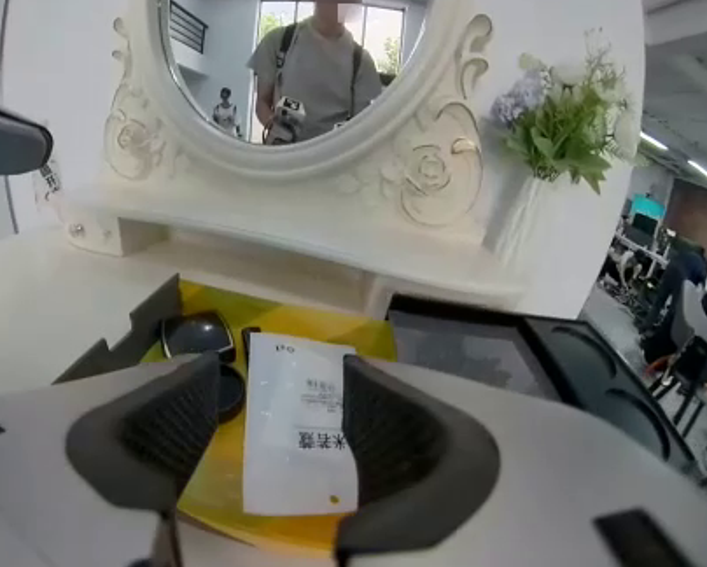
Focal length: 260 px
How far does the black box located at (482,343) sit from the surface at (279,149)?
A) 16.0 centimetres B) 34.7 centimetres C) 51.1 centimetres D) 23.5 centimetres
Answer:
B
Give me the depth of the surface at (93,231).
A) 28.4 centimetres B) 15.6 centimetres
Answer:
A
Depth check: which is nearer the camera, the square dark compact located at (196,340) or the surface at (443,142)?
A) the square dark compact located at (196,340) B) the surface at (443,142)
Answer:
A
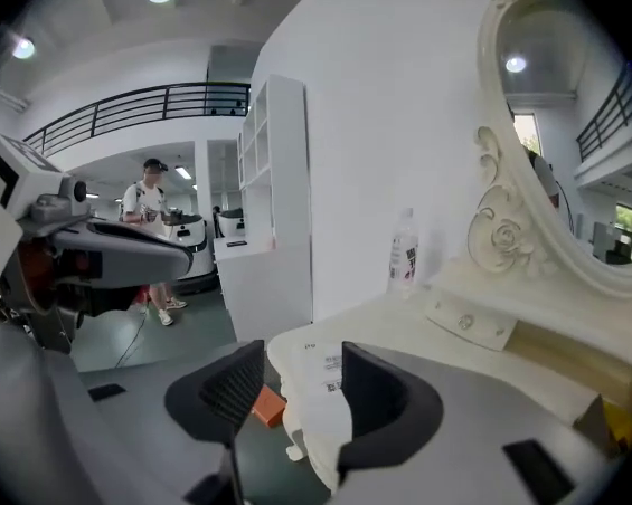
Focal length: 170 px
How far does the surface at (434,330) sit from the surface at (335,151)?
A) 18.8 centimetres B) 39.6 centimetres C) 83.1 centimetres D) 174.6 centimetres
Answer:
C
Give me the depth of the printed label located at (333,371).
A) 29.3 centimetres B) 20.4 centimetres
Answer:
B
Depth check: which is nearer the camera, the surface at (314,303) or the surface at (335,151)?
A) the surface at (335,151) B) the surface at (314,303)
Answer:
A
